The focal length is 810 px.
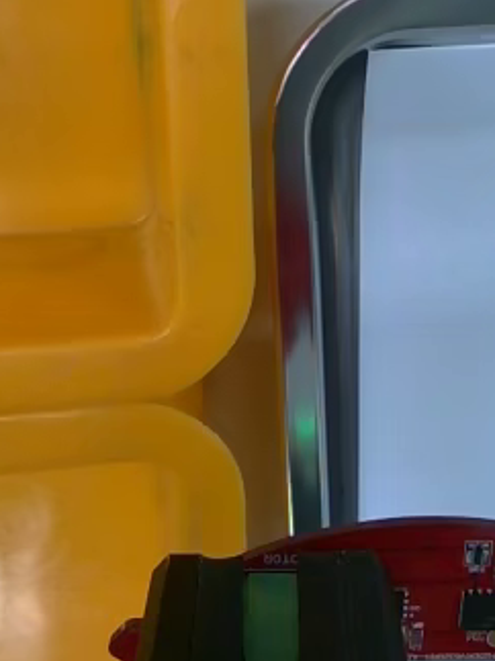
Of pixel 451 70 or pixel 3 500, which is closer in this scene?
pixel 451 70

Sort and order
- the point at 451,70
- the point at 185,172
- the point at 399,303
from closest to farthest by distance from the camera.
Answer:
the point at 185,172
the point at 451,70
the point at 399,303

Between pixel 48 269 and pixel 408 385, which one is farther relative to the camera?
pixel 408 385

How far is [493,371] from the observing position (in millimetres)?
266

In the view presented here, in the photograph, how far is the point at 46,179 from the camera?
0.223 m

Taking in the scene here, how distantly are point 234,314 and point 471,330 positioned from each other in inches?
4.45

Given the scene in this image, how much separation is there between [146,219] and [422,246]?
84mm

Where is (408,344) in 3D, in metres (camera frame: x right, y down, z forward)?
(0.051, 0.004, 0.258)

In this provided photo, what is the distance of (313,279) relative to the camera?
0.721 ft

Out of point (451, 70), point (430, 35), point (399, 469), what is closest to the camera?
point (430, 35)

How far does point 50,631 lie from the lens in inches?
11.21

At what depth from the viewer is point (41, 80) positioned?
0.212m

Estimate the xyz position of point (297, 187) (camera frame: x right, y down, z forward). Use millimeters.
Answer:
(13, -37, 206)

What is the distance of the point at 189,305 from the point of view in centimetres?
17.2

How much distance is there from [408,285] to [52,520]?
5.29 inches

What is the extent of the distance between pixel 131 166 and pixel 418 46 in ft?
0.287

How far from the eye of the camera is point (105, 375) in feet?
0.579

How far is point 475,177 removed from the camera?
237mm

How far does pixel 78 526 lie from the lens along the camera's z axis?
0.270m

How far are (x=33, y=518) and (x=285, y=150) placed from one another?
0.145 meters

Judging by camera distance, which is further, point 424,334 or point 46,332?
point 424,334

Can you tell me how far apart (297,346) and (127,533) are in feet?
0.303

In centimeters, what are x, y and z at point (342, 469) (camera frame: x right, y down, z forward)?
(3.1, 4.4, 27.2)
